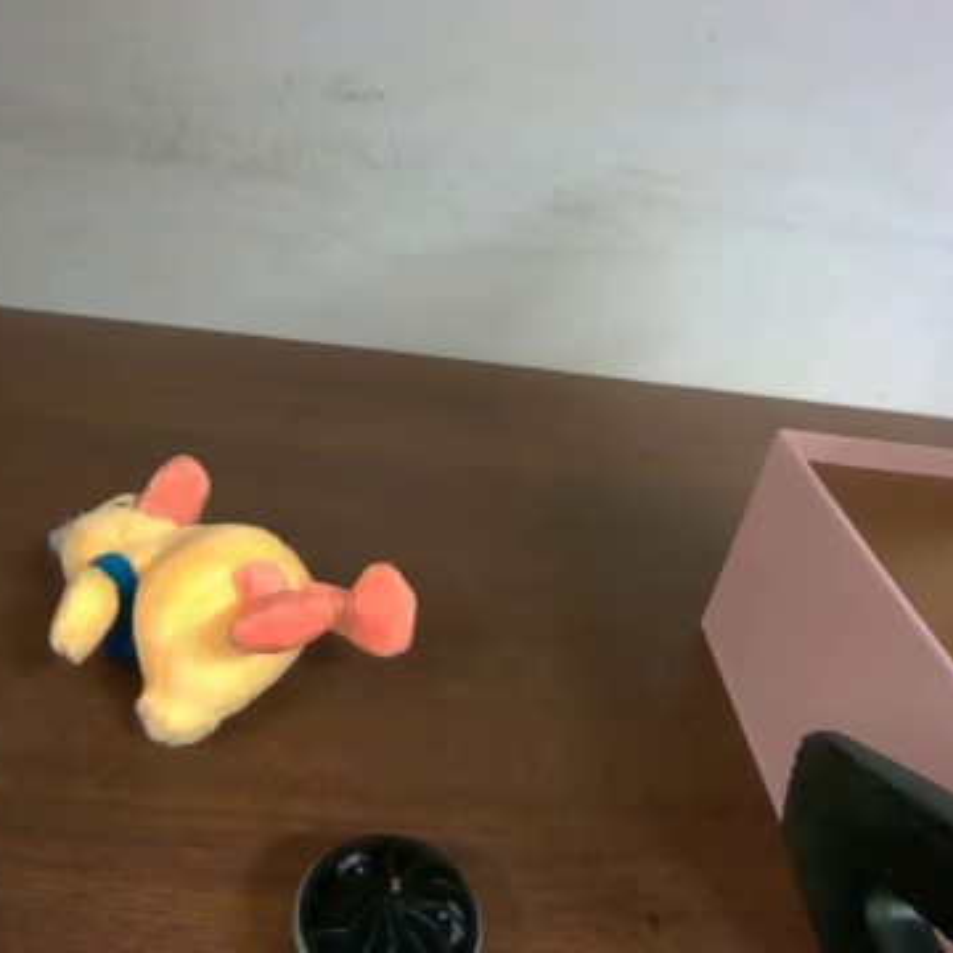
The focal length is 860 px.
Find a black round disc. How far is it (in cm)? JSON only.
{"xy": [387, 901], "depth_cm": 23.9}
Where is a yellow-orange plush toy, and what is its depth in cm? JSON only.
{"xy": [199, 604], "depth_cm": 29.4}
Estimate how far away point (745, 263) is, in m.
0.579
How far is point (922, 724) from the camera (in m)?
0.236
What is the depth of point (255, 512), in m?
0.431
